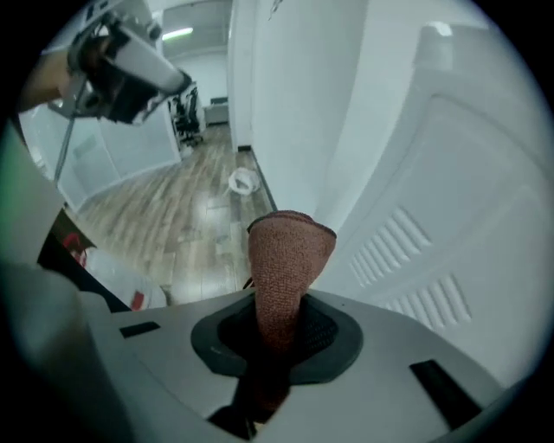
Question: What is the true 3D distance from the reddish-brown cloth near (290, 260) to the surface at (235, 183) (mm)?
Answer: Somewhere around 1212 millimetres.

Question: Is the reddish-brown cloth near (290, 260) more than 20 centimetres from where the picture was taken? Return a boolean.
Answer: False

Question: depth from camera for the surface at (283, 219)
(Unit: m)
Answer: Depth: 0.093 metres.

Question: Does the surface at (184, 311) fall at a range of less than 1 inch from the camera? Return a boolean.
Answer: False

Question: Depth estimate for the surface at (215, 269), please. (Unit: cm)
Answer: About 66.0 centimetres.

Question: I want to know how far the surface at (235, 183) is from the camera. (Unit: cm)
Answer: About 115.2 centimetres.

